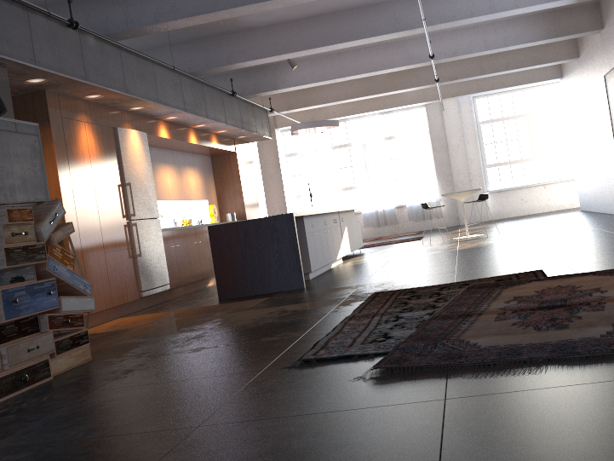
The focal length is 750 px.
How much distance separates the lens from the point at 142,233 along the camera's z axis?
33.6ft

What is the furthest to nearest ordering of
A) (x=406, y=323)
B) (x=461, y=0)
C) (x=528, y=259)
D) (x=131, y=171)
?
(x=461, y=0)
(x=131, y=171)
(x=528, y=259)
(x=406, y=323)

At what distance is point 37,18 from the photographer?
756cm

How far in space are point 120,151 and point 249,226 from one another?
203 cm

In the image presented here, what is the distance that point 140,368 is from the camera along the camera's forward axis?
5285 millimetres

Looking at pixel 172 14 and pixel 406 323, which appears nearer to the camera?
pixel 406 323

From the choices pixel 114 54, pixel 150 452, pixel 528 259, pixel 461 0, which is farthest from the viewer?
pixel 461 0

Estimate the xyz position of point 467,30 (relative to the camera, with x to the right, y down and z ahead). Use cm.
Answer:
(303, -377, 1403)

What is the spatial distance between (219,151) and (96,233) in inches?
232

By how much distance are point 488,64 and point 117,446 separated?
15081 mm

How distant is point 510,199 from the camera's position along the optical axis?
881 inches

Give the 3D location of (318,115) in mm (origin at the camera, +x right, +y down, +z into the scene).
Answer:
(326, -3135, 20493)

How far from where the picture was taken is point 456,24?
37.6 ft

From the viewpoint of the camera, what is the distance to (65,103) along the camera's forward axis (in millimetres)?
8839

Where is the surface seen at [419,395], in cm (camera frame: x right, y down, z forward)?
(49, 72, 330)

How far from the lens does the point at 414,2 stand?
1135 centimetres

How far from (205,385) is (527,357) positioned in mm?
1794

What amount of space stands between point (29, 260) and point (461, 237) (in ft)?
37.3

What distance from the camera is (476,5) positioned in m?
11.2

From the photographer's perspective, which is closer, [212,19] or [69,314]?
[69,314]

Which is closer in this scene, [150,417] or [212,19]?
[150,417]

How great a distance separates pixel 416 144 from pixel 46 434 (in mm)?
19819

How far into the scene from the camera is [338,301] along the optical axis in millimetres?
7465
